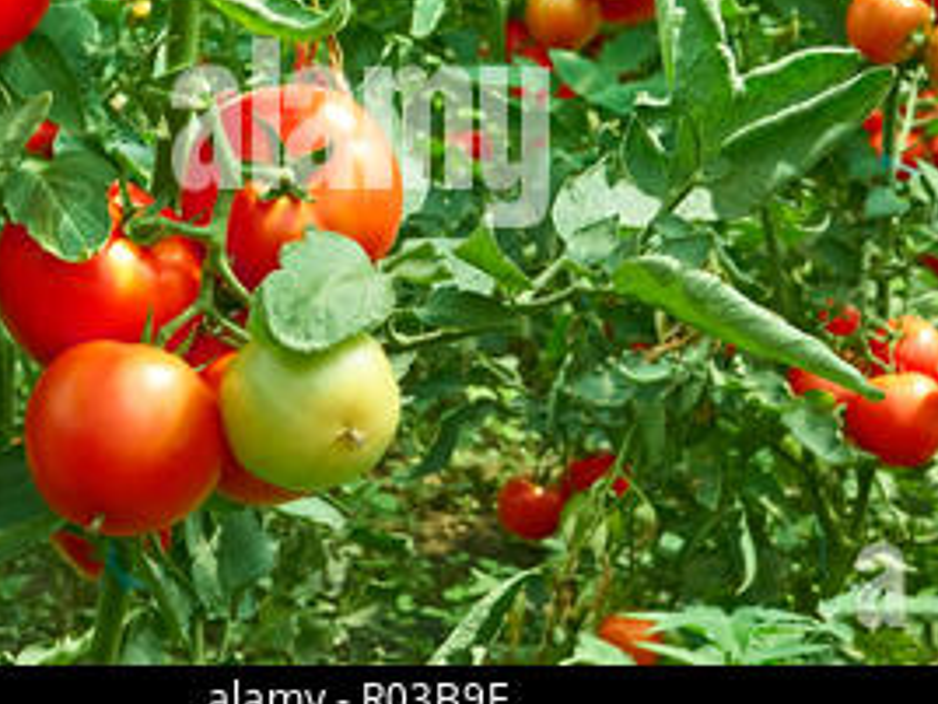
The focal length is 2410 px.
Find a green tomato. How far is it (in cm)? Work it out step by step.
Pixel: (309, 411)
Edges: (225, 418), (397, 404)
Size in the image = √((397 − 225)² + (418 − 404)²) = 173 px
Actual size ≈ 6.5 cm
Depth = focal length × actual size / size in the image = 2410 × 6.5 / 173 = 90.5 cm
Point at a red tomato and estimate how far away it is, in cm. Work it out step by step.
Pixel: (320, 194)
Edges: (183, 183), (397, 169)
Size in the image = √((397 − 183)² + (183 − 169)²) = 214 px
Actual size ≈ 8.5 cm
Depth = focal length × actual size / size in the image = 2410 × 8.5 / 214 = 95.7 cm
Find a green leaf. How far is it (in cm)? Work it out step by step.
Pixel: (733, 316)
Edges: (624, 264), (880, 394)
Size in the image = √((880 − 624)² + (394 − 264)²) = 287 px
Actual size ≈ 10.6 cm
Depth = focal length × actual size / size in the image = 2410 × 10.6 / 287 = 89.0 cm
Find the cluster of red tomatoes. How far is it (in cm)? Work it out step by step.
Pixel: (194, 380)
Edges: (64, 548), (358, 106)
Size in the image = √((358 − 64)² + (548 − 106)²) = 531 px
Actual size ≈ 20.7 cm
Depth = focal length × actual size / size in the image = 2410 × 20.7 / 531 = 93.9 cm
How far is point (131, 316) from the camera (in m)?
0.961
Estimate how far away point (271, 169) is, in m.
0.949
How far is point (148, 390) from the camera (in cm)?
92.5
